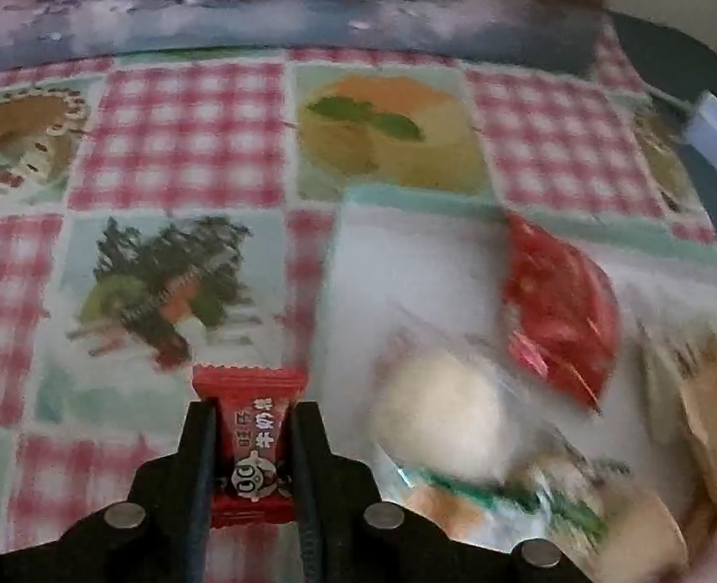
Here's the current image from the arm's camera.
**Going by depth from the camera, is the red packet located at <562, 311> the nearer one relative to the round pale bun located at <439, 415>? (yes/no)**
No

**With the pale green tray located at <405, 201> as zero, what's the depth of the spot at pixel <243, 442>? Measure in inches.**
Approximately -5.4 in

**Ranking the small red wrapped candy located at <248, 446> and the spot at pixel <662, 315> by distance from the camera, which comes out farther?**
The spot at pixel <662, 315>

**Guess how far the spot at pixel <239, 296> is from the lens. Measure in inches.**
Approximately 9.4 in

